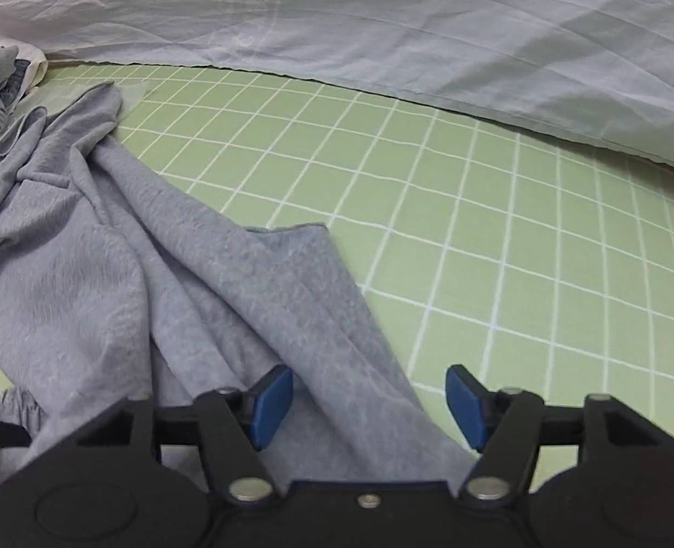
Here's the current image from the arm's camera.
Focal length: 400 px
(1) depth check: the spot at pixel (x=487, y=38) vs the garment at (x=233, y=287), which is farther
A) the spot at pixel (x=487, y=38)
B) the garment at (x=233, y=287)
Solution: A) the spot at pixel (x=487, y=38)
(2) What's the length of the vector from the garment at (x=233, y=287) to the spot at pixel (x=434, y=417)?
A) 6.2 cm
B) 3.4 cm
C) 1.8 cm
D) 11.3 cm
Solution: D) 11.3 cm
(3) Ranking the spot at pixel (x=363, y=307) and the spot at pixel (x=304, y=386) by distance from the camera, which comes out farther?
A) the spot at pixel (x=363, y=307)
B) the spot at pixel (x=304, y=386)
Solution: A) the spot at pixel (x=363, y=307)
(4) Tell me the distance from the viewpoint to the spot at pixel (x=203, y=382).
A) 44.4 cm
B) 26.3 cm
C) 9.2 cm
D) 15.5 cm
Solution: D) 15.5 cm
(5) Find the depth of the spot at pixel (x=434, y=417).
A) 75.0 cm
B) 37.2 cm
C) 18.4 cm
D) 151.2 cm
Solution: C) 18.4 cm
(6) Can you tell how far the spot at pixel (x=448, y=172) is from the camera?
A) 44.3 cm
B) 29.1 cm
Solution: B) 29.1 cm
